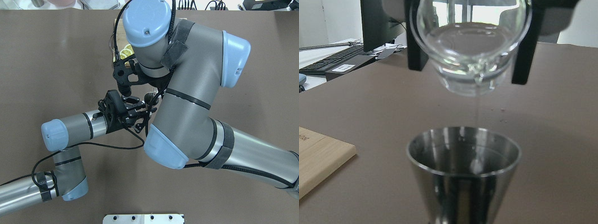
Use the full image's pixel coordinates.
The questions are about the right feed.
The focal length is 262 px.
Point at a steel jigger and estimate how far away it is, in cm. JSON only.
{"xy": [464, 167], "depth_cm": 12.4}
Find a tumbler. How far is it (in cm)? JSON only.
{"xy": [470, 31], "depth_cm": 11.8}
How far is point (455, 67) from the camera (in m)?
0.115
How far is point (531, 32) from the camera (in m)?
0.116
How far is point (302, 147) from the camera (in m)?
0.425
